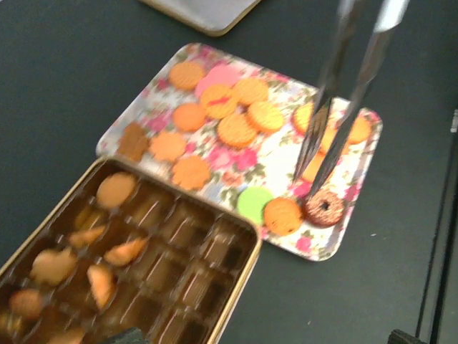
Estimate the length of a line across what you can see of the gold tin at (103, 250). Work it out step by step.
Real size ≈ 20.4 cm
Endpoints: (16, 250), (259, 250)
Apparent size = 259 - 16 = 243 px
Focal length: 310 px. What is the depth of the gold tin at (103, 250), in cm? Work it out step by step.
Distance = focal length * real size / apparent size = 310 * 20.4 / 243 = 26.0 cm
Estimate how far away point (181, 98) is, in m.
0.41
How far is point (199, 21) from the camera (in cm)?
48.5
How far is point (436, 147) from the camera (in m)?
0.41
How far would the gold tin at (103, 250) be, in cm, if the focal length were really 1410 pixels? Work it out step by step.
Distance = focal length * real size / apparent size = 1410 * 20.4 / 243 = 118.4 cm
